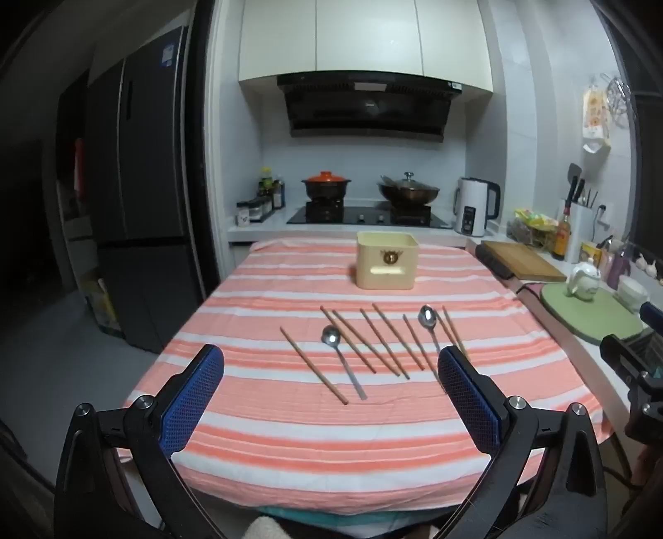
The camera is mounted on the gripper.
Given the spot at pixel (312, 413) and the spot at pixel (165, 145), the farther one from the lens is the spot at pixel (165, 145).
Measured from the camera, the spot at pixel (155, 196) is 0.94 m away.
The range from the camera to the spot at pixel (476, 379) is 0.08 m.
